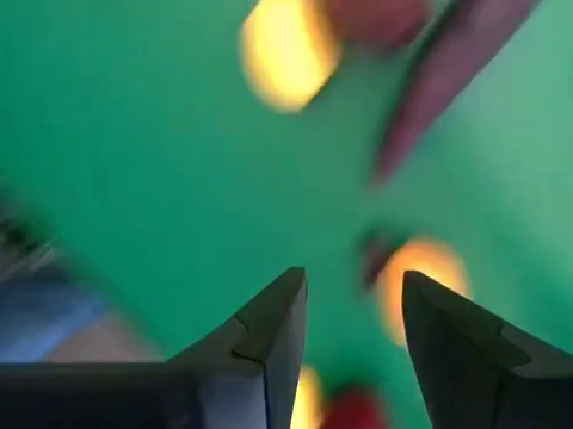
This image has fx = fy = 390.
The spot at x=29, y=138 lies at roughly 0.36 m from the camera.
The spot at x=289, y=291 appears at a camera distance of 0.09 m.
The spot at x=383, y=311 appears at a camera distance of 0.34 m.
From the viewpoint of this photo, the spot at x=140, y=122 is 0.33 m away.
The estimated depth of the spot at x=73, y=156 from the camera is 0.36 m.
